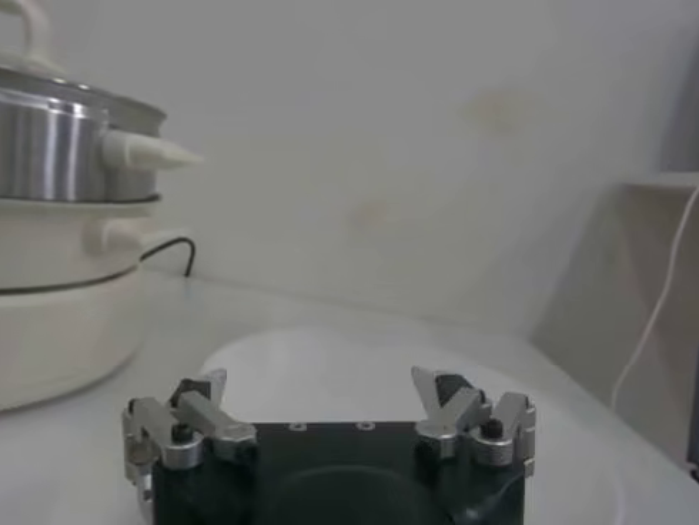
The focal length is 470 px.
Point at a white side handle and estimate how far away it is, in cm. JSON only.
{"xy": [134, 151], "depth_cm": 31.2}
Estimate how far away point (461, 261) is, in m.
0.708
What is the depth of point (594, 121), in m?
0.661
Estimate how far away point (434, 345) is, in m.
0.596
